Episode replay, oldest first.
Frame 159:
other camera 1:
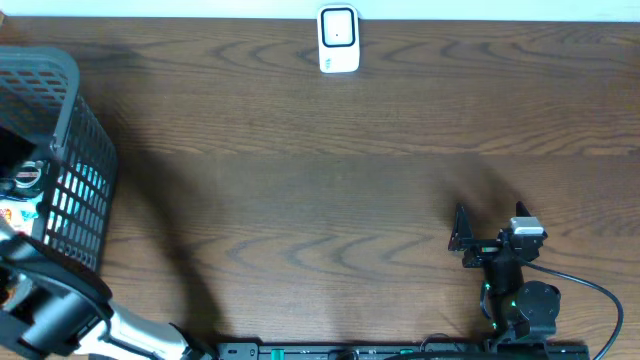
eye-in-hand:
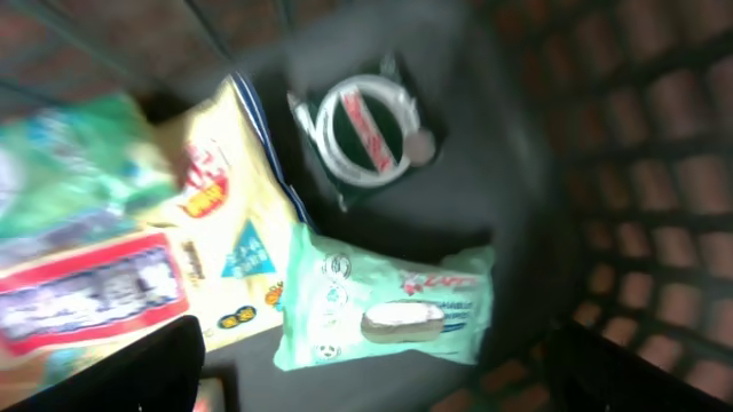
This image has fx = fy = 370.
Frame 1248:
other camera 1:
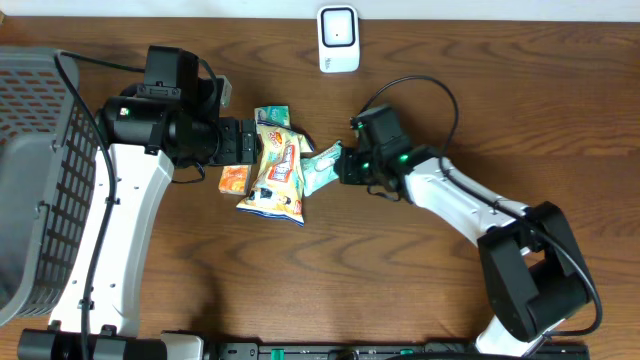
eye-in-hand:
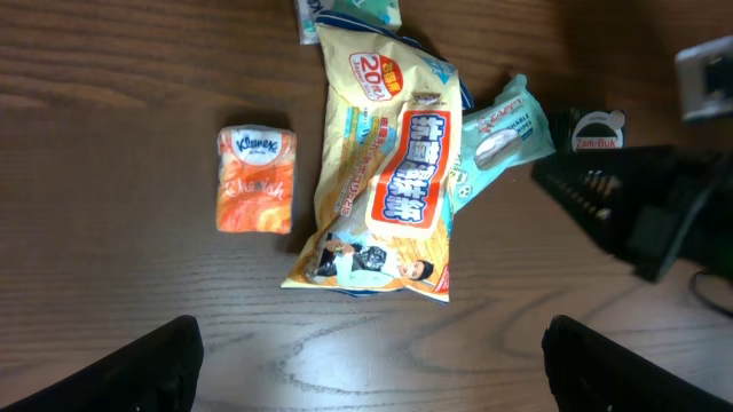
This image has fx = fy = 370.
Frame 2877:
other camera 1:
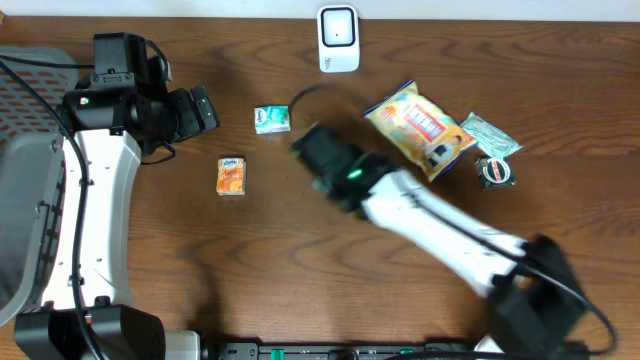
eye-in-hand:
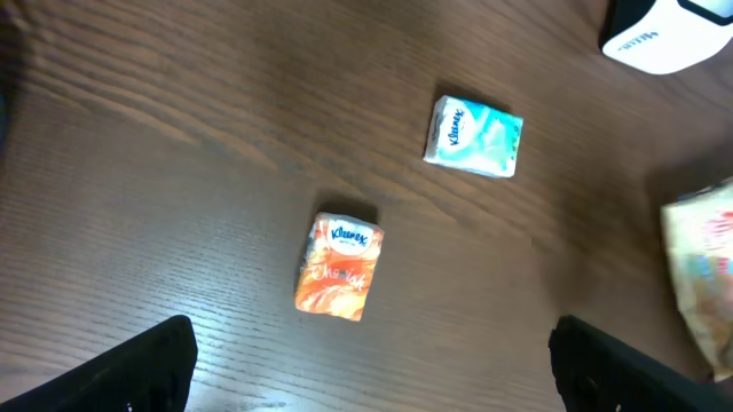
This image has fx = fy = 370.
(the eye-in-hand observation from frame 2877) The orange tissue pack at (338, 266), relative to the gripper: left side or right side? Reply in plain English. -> The side of the gripper that the orange tissue pack at (338, 266) is on is the left.
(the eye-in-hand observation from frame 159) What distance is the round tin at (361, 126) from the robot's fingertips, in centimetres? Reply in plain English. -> From the end effector fingertips to the round tin at (361, 126) it is 12.6 cm.
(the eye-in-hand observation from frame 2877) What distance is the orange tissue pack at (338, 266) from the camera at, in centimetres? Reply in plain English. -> As far as I can tell, the orange tissue pack at (338, 266) is 28.1 cm from the camera.
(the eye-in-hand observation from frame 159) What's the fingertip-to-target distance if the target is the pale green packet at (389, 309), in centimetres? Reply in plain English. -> The straight-line distance between the gripper tips and the pale green packet at (389, 309) is 10.0 cm.
